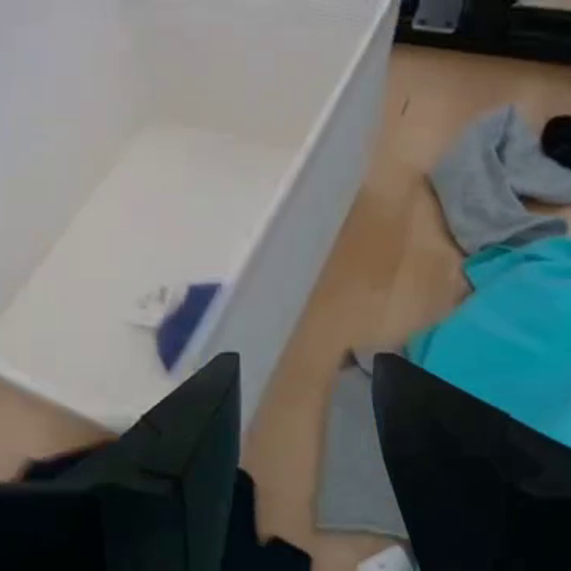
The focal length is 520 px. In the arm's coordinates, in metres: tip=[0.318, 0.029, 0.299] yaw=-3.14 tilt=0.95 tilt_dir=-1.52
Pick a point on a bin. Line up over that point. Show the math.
Bin: pixel (306, 176)
Spot straight below the gripper: (306, 558)
Gap right in the picture ≈ 0.007 m
Gap up in the picture ≈ 0.158 m
Picture right, in the arm's axes = (cos(yaw), sin(yaw)) = (cos(-3.14), sin(-3.14)) = (-1.000, -0.002)
Picture up, in the arm's axes = (-sin(yaw), cos(yaw)) = (0.002, -1.000)
Move = gap right × picture right + gap up × picture up = 0.007 × (-1.000, -0.002) + 0.158 × (0.002, -1.000) = (-0.007, -0.158) m
Goal = tip + move = (0.318, 0.029) + (-0.007, -0.158) = (0.311, -0.129) m
Distance to move = √((-0.007)² + (-0.158)²) = 0.158 m
Already lined up (within 0.02 m)? 0.158 ≥ 0.02, so no
